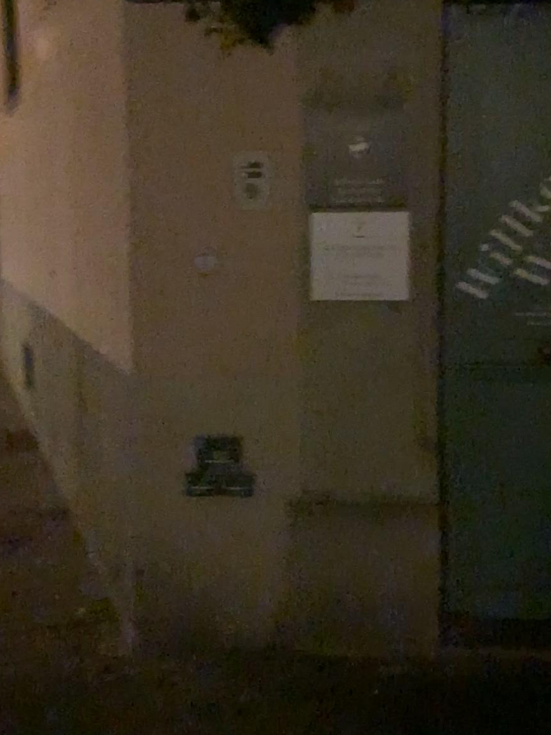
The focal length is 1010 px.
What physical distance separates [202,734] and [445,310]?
4.68 ft

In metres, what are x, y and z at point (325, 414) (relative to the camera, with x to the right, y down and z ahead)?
(0.16, 0.15, 3.24)

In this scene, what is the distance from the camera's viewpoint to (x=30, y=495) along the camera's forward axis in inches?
196

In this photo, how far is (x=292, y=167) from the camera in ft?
10.2

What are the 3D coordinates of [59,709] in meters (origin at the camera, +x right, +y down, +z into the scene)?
(-0.63, 1.00, 3.00)

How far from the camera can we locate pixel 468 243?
3086 millimetres

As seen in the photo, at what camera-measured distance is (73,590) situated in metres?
3.88

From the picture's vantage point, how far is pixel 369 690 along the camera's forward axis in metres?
2.98

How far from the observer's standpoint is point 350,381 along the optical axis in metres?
3.18

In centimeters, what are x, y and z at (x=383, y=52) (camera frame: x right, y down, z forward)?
(33, -95, 302)

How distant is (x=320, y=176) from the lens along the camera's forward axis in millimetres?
3087

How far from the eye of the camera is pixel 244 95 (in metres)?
3.15

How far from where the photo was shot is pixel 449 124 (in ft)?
9.90
